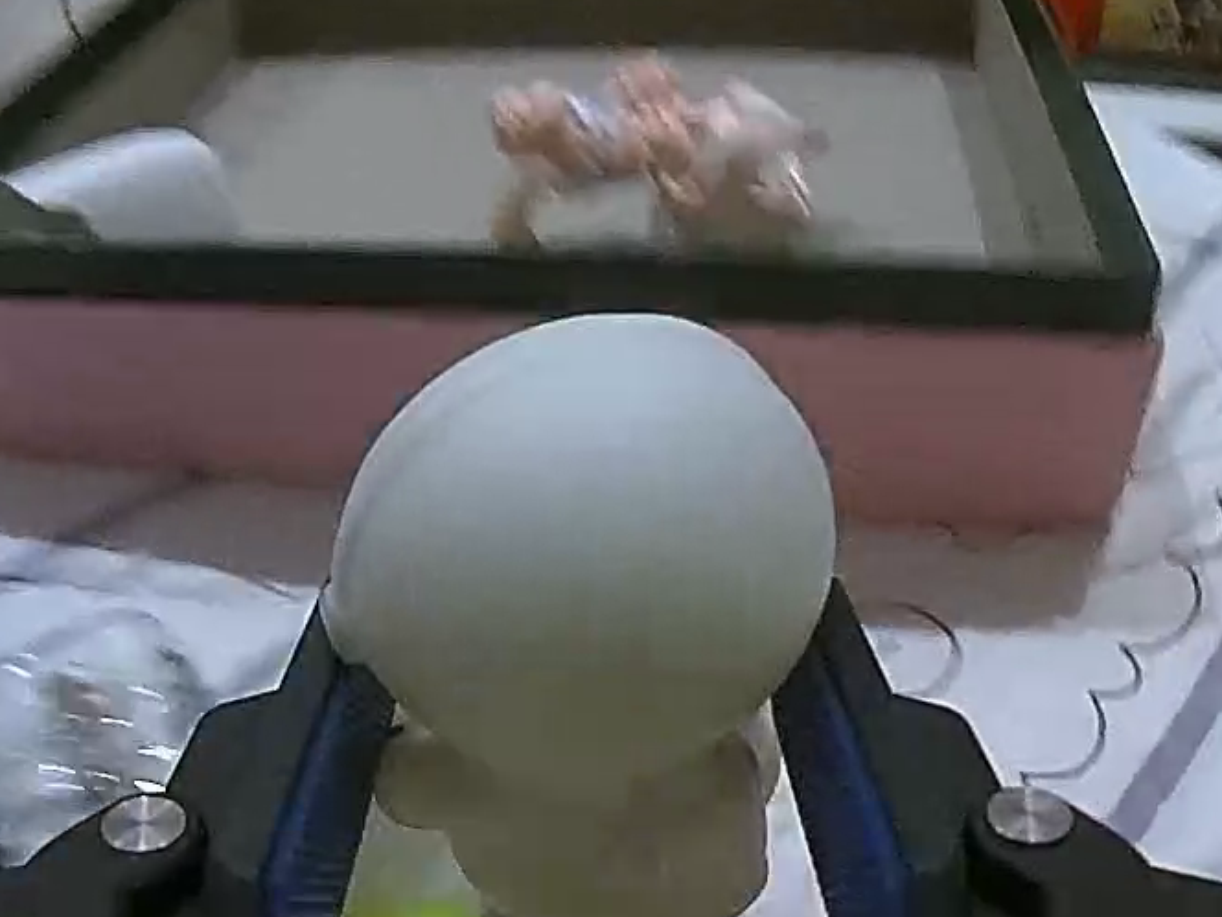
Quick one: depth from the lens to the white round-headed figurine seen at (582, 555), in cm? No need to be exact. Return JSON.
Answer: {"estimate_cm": 9}
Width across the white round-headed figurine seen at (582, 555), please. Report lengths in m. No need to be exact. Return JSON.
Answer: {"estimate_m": 0.04}
